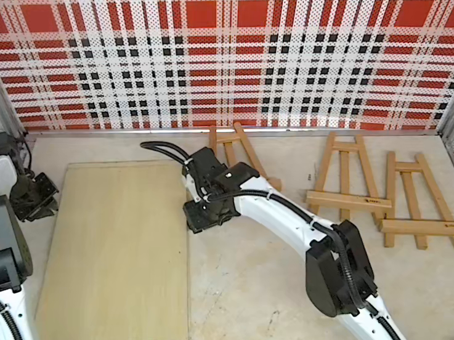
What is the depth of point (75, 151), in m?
1.237
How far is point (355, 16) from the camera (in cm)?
101.7
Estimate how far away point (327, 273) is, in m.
0.650
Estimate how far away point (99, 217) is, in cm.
104.1
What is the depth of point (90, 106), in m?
1.225
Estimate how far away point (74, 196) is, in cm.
109.4
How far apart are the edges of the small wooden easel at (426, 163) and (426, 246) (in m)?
0.222
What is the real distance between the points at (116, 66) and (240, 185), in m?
0.532
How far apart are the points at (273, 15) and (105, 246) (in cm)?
63.6
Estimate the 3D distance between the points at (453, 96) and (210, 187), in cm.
77.5
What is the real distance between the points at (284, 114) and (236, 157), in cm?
21.8
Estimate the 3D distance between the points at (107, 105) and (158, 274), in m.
0.519
